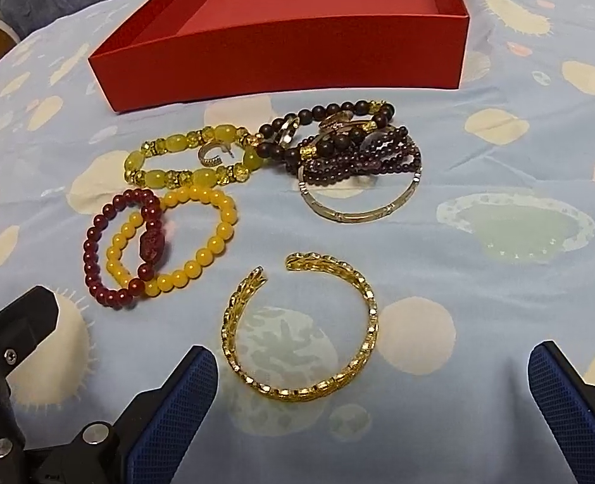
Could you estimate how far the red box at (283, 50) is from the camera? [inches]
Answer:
8.0 inches
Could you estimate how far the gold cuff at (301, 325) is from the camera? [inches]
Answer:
5.7 inches
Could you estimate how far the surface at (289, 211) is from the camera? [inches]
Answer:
6.9 inches
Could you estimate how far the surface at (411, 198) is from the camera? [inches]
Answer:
6.6 inches
